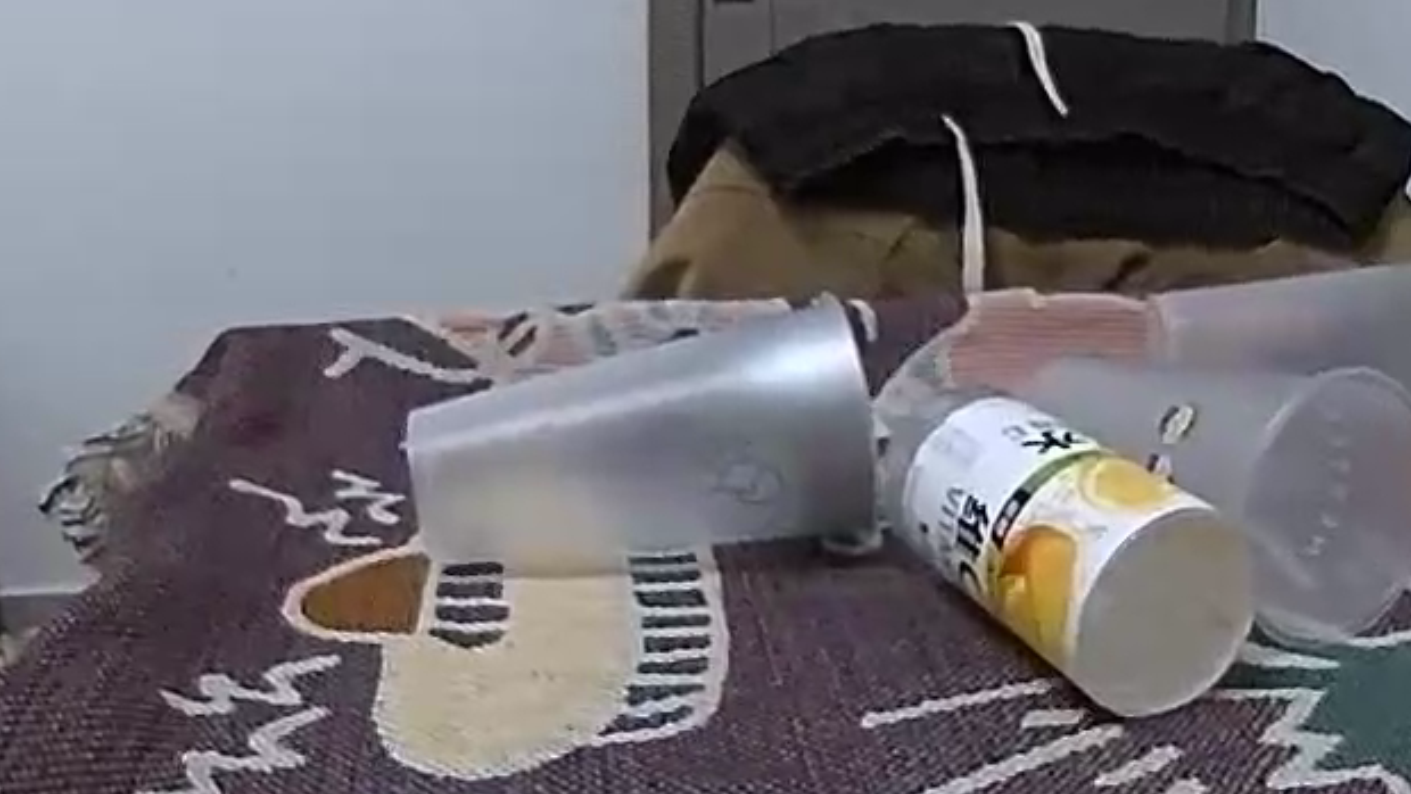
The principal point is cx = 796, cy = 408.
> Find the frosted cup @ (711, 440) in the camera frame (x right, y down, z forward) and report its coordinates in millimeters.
(-35, -8, 457)
